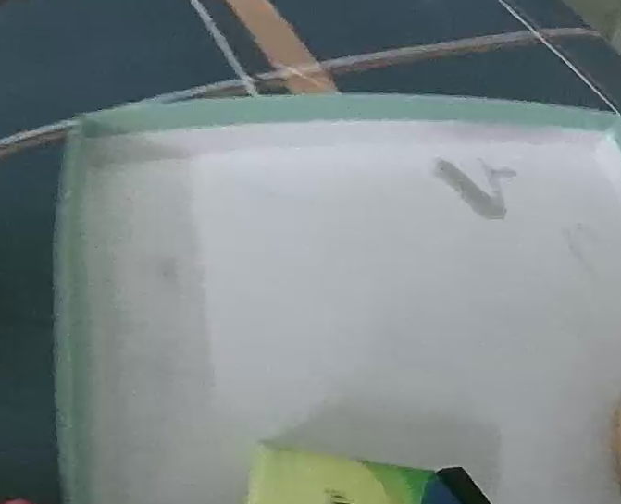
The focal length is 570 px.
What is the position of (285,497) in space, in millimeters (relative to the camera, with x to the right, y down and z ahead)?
(-6, 71, 153)

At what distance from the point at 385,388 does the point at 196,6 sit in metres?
0.265

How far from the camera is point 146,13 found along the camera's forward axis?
1.075 feet

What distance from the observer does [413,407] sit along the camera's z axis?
0.665ft

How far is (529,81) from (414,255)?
0.596ft

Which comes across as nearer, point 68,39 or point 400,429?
point 400,429

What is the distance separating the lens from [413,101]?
0.260 m

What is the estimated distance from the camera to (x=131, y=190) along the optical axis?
0.234 meters

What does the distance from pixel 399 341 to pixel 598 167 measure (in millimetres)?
180

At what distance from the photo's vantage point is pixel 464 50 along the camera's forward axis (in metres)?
0.349

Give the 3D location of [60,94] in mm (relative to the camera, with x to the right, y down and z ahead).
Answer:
(-128, -86, 271)

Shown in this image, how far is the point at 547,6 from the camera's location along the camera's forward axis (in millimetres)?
424

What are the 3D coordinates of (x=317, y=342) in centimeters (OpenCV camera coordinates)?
(0.3, 3.4, 21.1)

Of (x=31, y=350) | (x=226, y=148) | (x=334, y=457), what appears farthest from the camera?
(x=226, y=148)

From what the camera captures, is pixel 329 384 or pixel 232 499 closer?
pixel 232 499

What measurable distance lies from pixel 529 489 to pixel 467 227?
0.387ft

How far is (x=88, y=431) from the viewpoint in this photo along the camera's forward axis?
17.2 cm

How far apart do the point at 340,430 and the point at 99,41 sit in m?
0.256

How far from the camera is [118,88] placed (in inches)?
11.01

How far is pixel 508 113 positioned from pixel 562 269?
8.4 centimetres

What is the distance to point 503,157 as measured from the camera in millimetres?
287

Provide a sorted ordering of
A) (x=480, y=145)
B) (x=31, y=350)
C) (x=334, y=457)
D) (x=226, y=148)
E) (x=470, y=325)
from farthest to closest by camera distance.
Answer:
(x=480, y=145)
(x=226, y=148)
(x=470, y=325)
(x=31, y=350)
(x=334, y=457)

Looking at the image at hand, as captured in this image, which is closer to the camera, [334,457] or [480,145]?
[334,457]
